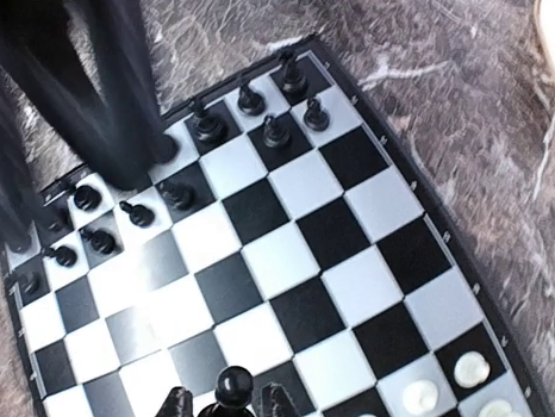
- Could you estimate how far point x=58, y=56 is from the camera? Reply in plain English.
- Estimated at 0.084 meters.
- Could you estimate how far point x=328, y=322 is from the camera? Reply in plain English.
- Estimated at 0.201 meters.
- Could you estimate how far point x=479, y=224 is from the camera? Reply in plain English.
- Estimated at 0.218 meters.
